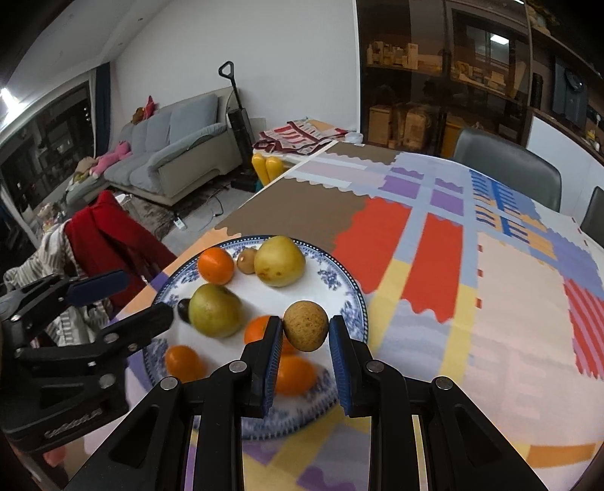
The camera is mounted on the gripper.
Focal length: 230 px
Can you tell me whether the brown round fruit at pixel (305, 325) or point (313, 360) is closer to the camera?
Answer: The brown round fruit at pixel (305, 325), it seems.
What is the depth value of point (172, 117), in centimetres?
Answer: About 179.6 cm from the camera.
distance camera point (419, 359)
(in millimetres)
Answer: Point (419, 359) sits about 170 mm away.
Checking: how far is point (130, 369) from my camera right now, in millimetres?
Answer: Close to 169 mm.
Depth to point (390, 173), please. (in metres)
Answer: Roughly 0.407 m from the viewpoint.
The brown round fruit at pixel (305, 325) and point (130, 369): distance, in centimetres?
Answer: Close to 20.5 cm.
